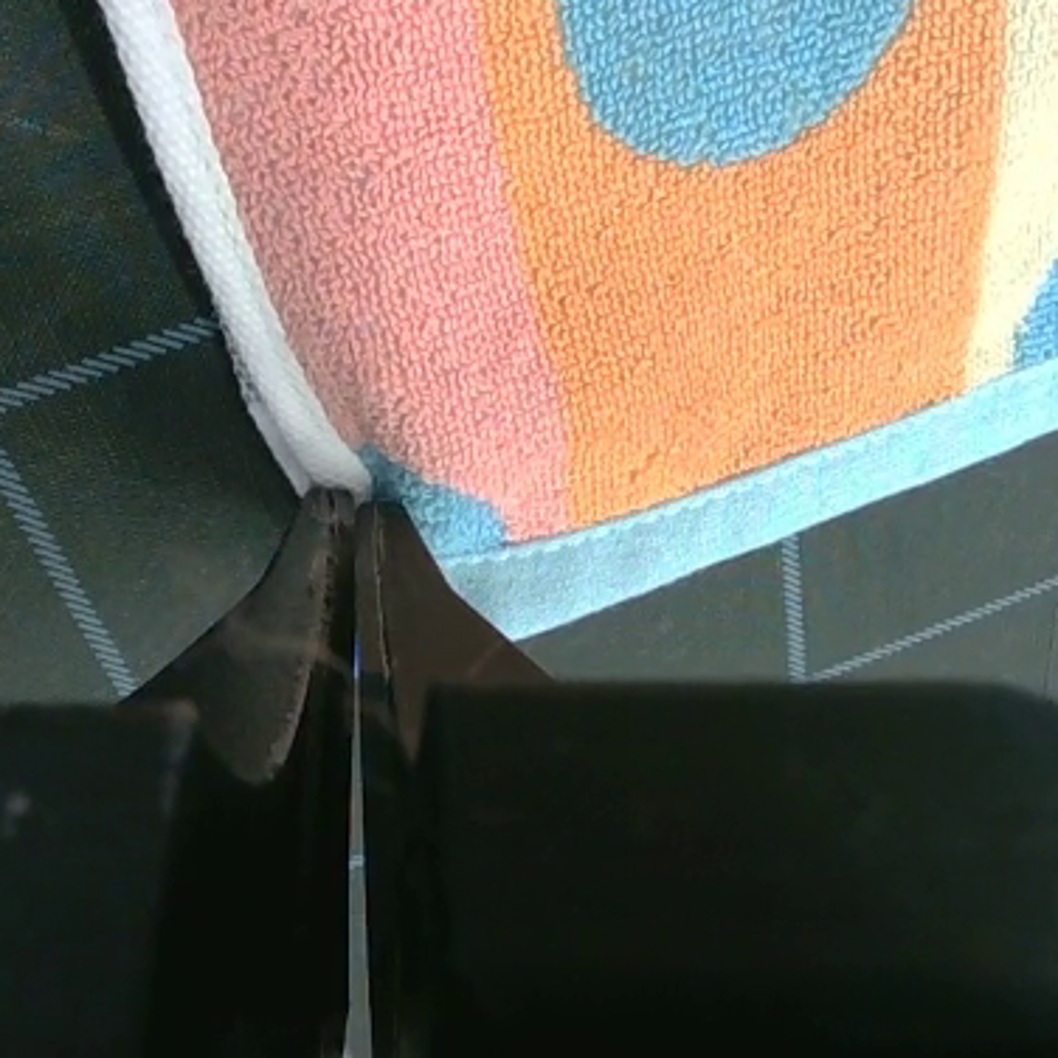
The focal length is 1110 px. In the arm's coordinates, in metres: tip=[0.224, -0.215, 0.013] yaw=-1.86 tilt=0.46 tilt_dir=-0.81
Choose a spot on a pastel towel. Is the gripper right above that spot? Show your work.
Pastel towel: at (704, 125)
Going straight down, the gripper lands at: (354, 527)
Offset right in the image: about 0.040 m
Offset up in the image: about 0.054 m
Image right, in the arm's axes = (cos(yaw), sin(yaw)) = (cos(-1.86), sin(-1.86)) = (-0.285, -0.958)
Image up, in the arm's axes = (-sin(yaw), cos(yaw)) = (0.958, -0.285)
Move = offset right * image right + offset up * image up = 0.040 * (-0.285, -0.958) + 0.054 * (0.958, -0.285) = (0.040, -0.054) m
New position = tip + move = (0.224, -0.215) + (0.040, -0.054) = (0.264, -0.269) m
Distance to move = sqrt(0.040^2 + (-0.054)^2) = 0.067 m
Lined up (within 0.02 m)? 0.067 >= 0.02, so no
